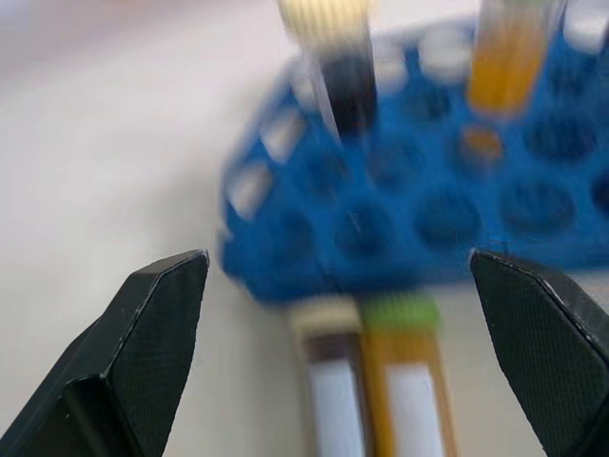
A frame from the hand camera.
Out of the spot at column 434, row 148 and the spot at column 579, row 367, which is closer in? spot at column 579, row 367
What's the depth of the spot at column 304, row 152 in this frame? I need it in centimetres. 19
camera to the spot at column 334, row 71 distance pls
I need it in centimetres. 16
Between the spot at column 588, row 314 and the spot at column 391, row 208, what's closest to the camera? spot at column 588, row 314
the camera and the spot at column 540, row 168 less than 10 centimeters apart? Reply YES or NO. NO.
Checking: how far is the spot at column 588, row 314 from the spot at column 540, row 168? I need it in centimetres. 12
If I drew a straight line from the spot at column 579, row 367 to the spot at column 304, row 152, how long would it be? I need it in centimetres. 15
